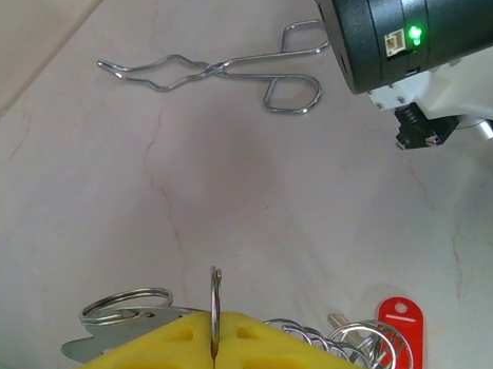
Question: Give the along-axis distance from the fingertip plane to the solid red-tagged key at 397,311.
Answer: about 10.4 centimeters

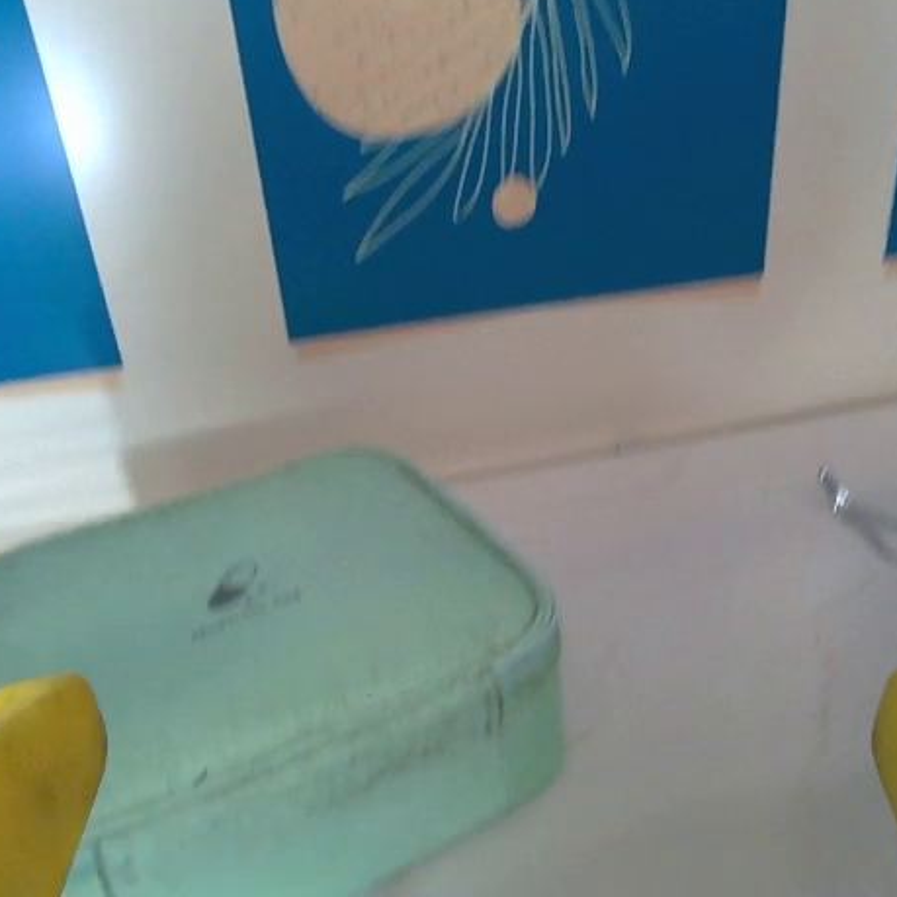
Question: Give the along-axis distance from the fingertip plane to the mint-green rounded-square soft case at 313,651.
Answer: about 18.5 centimeters

